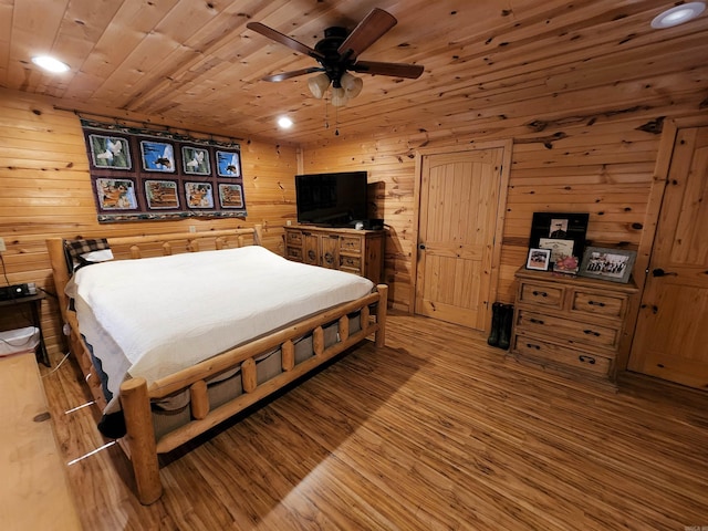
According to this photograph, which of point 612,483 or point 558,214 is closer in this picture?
point 612,483

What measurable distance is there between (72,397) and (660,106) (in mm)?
5112

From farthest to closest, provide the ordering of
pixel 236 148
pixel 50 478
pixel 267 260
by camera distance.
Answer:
pixel 236 148, pixel 267 260, pixel 50 478

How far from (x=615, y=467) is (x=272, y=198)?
459 cm

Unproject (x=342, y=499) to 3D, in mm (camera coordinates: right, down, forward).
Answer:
(-60, 1210, 1566)

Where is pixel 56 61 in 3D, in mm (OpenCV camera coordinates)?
(-2057, -1413, 2098)

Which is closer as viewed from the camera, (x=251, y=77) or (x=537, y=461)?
(x=537, y=461)

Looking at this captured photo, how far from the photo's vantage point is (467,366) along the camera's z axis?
9.29 feet

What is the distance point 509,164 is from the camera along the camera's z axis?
309 centimetres

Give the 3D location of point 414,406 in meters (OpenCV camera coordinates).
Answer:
(0.45, 1.06, 2.28)

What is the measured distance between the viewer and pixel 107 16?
1612 mm

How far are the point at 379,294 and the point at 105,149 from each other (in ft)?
10.4

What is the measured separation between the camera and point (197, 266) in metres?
3.13

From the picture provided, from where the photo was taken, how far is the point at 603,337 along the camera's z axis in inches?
97.8

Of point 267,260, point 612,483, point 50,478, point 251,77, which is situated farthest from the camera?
point 267,260

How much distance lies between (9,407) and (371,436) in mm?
1747

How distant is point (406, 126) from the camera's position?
12.2ft

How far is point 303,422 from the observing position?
2.11m

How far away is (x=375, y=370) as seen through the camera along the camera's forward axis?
2752 millimetres

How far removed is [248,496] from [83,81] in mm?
3264

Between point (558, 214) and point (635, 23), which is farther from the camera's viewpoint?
point (558, 214)

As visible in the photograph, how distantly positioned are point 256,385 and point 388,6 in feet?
7.45

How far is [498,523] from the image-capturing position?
1458 mm
